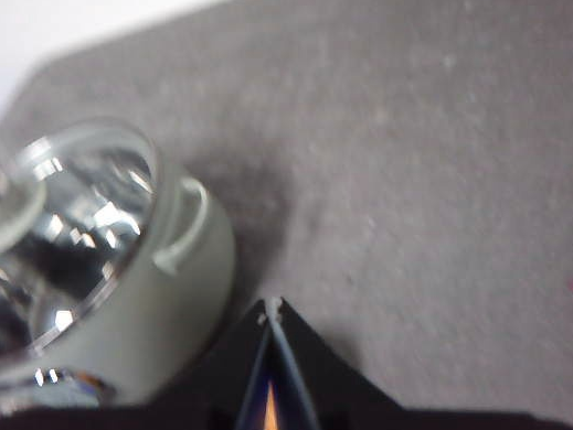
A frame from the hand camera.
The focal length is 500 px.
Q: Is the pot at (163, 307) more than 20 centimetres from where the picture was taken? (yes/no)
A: yes
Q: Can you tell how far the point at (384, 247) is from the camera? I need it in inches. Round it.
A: 16 inches
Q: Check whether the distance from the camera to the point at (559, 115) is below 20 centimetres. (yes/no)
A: no
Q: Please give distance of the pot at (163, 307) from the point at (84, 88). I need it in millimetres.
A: 606 millimetres
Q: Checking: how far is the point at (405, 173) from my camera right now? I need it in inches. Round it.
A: 17 inches
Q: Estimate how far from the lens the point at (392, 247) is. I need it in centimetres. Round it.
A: 41 centimetres
